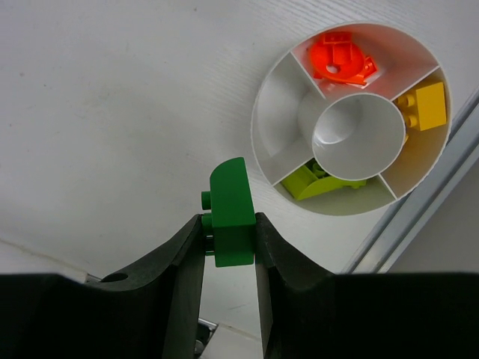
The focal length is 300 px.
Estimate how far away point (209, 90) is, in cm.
31.0
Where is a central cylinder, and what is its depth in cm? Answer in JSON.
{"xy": [358, 127], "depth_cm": 27.6}
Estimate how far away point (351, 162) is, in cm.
22.4
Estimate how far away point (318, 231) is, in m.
0.367
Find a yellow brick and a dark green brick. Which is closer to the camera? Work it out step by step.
Yellow brick: pixel (423, 107), depth ≈ 21.4 cm
Dark green brick: pixel (228, 194), depth ≈ 14.0 cm
Depths: 14.0 < 21.4
Answer: dark green brick
